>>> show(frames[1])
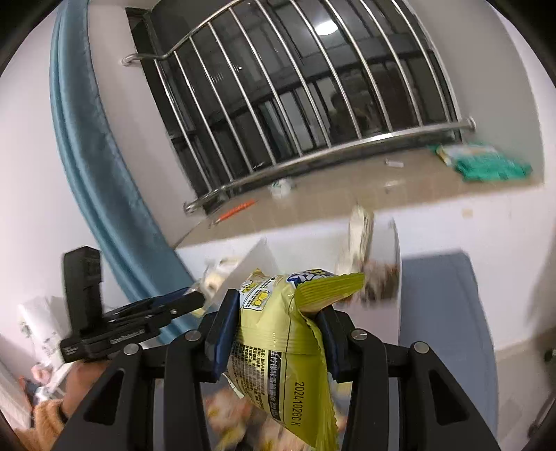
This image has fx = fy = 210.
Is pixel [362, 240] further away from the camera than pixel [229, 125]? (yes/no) No
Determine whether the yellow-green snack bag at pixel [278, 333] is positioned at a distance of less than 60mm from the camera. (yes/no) No
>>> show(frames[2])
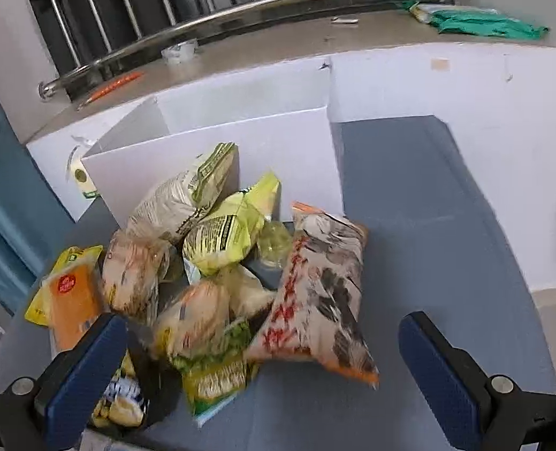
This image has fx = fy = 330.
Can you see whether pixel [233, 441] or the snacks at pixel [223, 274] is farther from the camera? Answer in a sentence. The snacks at pixel [223, 274], it's more distant.
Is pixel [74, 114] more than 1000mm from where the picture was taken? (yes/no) No
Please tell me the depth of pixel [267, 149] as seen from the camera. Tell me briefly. Approximately 289mm.
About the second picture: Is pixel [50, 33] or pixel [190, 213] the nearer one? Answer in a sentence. Pixel [190, 213] is nearer.
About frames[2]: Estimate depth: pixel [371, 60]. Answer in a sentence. Its depth is about 436mm.
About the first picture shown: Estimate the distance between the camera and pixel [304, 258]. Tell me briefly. Estimated at 460mm.
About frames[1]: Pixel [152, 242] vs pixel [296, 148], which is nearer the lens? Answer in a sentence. Pixel [152, 242] is the nearer one.
